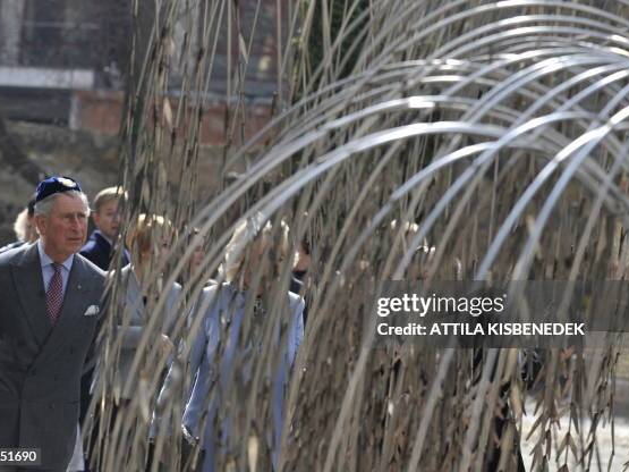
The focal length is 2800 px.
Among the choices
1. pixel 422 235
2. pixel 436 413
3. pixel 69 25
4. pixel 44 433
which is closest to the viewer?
pixel 422 235

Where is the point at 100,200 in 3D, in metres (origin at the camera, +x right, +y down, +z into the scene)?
(-0.93, -0.15, 12.14)

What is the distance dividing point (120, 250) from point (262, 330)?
47.7 inches

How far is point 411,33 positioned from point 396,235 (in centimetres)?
106

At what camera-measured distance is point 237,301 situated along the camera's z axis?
4584 millimetres

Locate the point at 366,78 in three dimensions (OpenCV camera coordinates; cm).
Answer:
(8, -25, 453)

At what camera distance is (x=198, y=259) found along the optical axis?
677 cm

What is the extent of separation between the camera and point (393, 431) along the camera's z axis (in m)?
4.53

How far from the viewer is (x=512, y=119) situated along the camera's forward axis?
426 centimetres

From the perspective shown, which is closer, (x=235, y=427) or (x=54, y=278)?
(x=235, y=427)

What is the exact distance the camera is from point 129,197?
5437 millimetres

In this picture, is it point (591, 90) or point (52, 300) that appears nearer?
point (591, 90)

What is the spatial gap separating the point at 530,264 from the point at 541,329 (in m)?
0.19

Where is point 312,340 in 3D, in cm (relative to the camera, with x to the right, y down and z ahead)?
(0, 17, 449)

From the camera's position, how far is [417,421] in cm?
466

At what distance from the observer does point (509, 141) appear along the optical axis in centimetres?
384

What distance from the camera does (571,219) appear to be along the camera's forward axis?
13.9ft

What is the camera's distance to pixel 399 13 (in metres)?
5.18

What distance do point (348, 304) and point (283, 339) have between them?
0.84ft

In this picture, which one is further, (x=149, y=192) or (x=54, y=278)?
(x=54, y=278)

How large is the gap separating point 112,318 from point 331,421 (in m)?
0.91

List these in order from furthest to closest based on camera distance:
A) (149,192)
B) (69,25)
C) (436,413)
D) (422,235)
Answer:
(69,25)
(149,192)
(436,413)
(422,235)

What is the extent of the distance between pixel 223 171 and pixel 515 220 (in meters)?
1.38
